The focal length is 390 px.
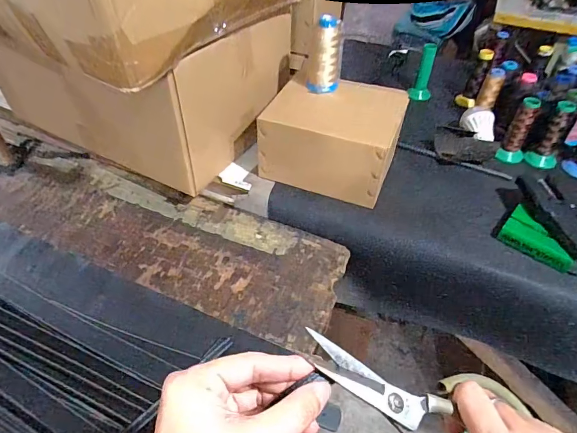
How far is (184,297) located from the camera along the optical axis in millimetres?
641

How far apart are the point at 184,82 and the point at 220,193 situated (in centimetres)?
23.9

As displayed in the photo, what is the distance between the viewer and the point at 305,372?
9.38 inches

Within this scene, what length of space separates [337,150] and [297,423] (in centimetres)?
51.9

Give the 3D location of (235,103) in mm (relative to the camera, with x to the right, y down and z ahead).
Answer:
(-103, -216, 757)

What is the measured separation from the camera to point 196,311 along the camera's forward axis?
0.62 m

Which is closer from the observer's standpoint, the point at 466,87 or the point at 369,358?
the point at 466,87

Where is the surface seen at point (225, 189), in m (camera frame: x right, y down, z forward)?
(-0.124, -0.052, 0.775)

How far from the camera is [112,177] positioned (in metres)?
0.85

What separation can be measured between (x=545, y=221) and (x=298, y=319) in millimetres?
447

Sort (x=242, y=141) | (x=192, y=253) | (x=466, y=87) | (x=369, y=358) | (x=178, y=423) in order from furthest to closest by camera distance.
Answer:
(x=369, y=358), (x=466, y=87), (x=242, y=141), (x=192, y=253), (x=178, y=423)

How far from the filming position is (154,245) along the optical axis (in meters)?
0.72

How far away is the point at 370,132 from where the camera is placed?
2.219 feet

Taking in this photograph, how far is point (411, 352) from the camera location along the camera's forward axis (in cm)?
136.8

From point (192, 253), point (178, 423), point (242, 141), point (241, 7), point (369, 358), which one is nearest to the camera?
point (178, 423)

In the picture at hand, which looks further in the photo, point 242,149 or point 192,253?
point 242,149

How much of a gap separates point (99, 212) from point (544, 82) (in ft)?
3.38

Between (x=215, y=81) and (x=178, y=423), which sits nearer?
(x=178, y=423)

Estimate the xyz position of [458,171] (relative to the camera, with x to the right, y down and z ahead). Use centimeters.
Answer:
(35.0, -9.2, 82.0)

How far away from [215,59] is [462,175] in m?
0.53

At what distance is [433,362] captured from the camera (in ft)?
4.43

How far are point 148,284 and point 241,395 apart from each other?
45.7cm

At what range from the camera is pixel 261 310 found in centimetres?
62.3
